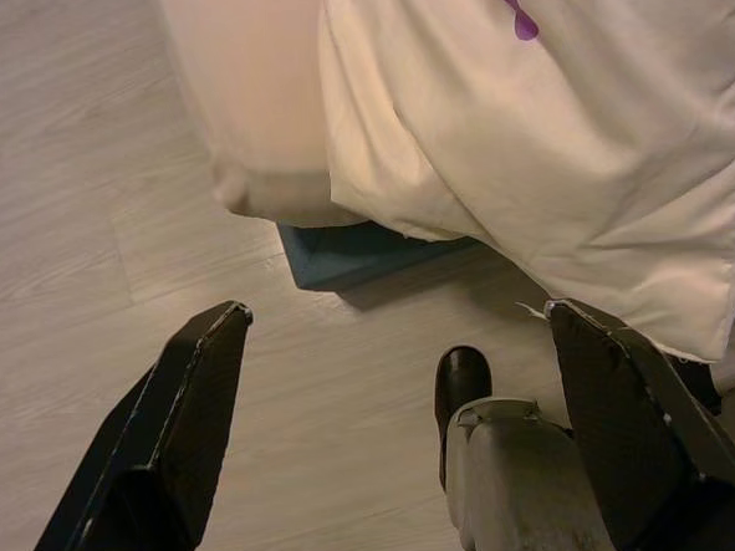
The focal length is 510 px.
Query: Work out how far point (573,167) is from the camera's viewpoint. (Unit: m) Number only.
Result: 0.173
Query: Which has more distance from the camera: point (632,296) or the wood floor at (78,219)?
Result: wood floor at (78,219)
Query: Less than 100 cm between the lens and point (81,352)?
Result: Yep
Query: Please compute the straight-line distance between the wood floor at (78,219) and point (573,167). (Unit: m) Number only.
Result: 0.849
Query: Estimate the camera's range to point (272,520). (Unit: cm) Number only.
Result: 72.4
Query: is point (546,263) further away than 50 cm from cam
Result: Nope
